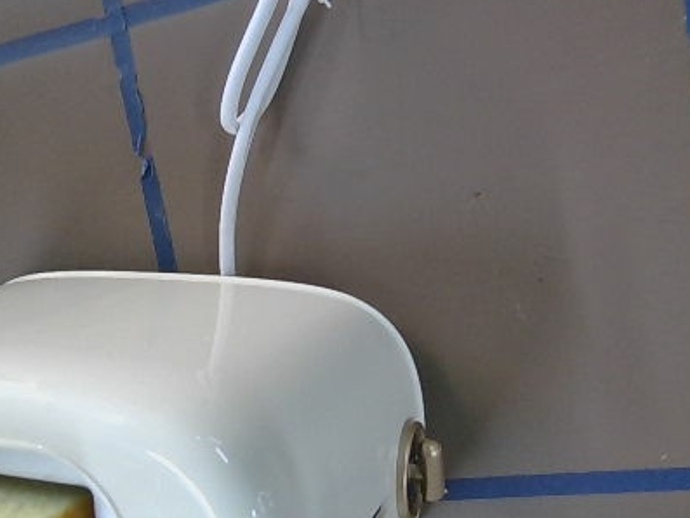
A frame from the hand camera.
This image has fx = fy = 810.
- Quick one: depth of the spot at [77, 398], in millimeters? Answer in JSON.
- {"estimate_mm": 227}
- How far back from the lens is the spot at [329, 239], in millimeters? Answer in JSON.
- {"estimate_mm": 362}
- Between the spot at [357, 508] and the spot at [417, 233], how much farther out is the latter, in millimeters? Answer in JSON.
- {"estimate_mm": 84}
- Distance of the spot at [44, 209] from the lens, in millimeters? Answer in JSON.
- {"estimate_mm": 405}
